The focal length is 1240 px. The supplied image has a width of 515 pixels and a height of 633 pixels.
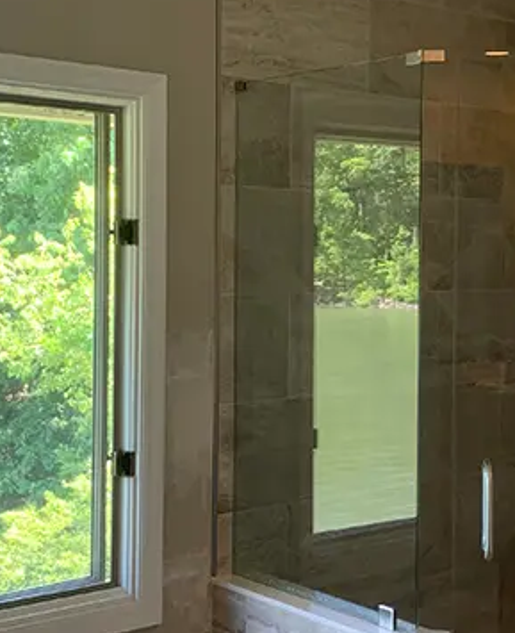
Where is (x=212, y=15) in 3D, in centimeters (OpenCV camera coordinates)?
(-12, -83, 351)

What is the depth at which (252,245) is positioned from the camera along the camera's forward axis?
358 centimetres

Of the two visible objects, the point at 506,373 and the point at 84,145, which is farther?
the point at 506,373

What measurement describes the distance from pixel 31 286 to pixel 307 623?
1131 millimetres

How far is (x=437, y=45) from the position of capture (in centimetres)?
404

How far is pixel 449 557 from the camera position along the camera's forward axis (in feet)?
12.3

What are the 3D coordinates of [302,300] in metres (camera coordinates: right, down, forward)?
(0.13, -0.05, 3.59)

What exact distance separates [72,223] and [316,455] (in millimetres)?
971

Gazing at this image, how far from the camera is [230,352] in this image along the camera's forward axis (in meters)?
3.58

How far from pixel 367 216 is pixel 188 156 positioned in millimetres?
543

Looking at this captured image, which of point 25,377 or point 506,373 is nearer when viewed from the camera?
point 25,377

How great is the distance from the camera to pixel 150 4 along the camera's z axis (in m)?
3.38

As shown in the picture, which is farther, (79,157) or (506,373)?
(506,373)

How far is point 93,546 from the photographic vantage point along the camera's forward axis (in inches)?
134

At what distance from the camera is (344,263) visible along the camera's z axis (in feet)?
11.8

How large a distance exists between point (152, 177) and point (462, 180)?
41.3 inches

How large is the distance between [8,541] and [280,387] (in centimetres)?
89

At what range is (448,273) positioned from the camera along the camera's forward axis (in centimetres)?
378

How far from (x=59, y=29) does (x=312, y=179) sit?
2.69ft

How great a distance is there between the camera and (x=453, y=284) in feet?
12.5

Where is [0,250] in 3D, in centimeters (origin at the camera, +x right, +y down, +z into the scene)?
(-64, -16, 321)
